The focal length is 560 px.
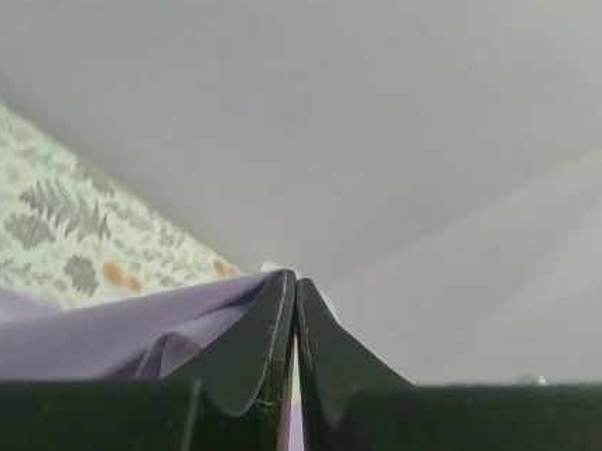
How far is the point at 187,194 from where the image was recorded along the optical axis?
3.307ft

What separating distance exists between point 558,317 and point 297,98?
589 millimetres

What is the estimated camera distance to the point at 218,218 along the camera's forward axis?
1066 millimetres

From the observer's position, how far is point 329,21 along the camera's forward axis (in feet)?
2.63

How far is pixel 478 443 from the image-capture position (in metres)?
0.03

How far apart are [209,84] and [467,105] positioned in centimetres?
44.0

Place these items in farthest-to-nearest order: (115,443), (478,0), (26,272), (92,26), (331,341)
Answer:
(478,0) > (92,26) > (26,272) > (331,341) > (115,443)

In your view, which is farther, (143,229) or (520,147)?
(520,147)

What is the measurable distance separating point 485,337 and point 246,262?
1.625 ft

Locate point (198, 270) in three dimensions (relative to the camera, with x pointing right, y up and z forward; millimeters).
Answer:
(-187, -82, 1012)

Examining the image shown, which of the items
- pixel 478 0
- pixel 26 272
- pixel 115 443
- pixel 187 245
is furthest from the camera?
pixel 187 245

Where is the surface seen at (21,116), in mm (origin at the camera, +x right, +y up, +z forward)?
(-411, 160, 806)

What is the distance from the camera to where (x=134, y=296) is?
2.731 feet

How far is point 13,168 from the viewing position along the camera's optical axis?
29.27 inches

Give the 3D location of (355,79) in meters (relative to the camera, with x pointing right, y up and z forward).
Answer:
(0.087, 0.232, 0.883)

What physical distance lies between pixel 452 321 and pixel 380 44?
0.54 metres

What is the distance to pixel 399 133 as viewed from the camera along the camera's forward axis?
98.0cm

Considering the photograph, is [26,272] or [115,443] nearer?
[115,443]

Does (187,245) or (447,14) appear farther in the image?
(187,245)

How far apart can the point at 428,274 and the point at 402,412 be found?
1.16 meters

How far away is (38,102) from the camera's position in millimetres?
823

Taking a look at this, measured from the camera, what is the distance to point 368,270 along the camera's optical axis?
1249 mm

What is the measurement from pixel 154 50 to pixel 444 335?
729 mm
